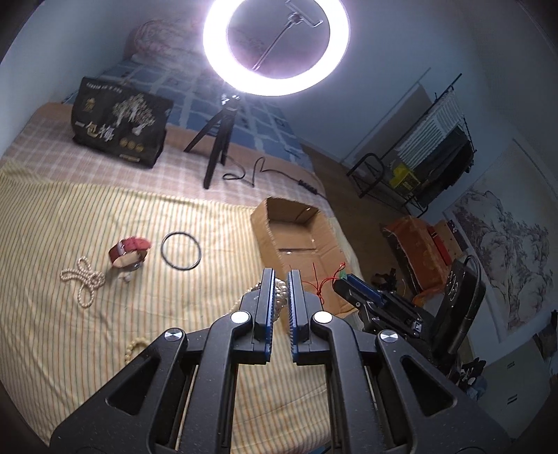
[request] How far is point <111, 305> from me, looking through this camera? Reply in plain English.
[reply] About 0.7 ft from the camera.
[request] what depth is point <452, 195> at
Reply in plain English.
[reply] It's about 8.2 ft away.
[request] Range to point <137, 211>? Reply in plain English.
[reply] 1.0 ft or so.
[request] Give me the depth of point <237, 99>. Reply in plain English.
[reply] Maybe 1.2 ft.
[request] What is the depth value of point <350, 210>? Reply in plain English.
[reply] Roughly 5.4 ft.
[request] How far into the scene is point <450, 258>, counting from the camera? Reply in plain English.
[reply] Depth: 4.8 ft.
